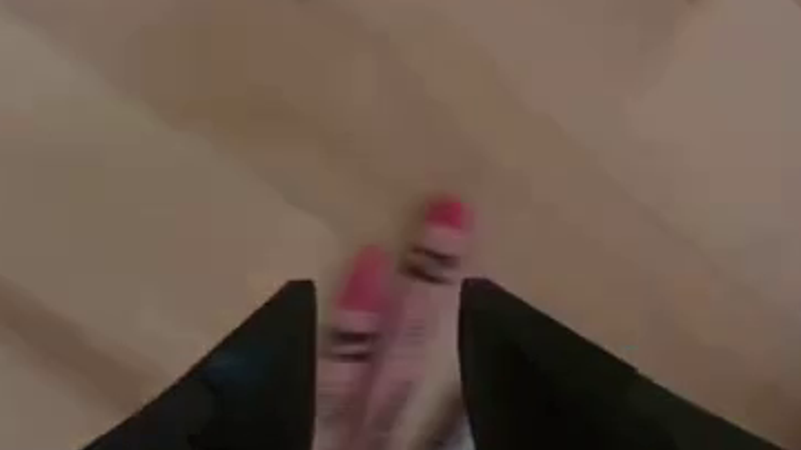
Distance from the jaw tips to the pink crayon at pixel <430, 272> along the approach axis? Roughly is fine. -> 0.03 m
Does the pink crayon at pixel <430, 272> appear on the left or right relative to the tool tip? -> Right
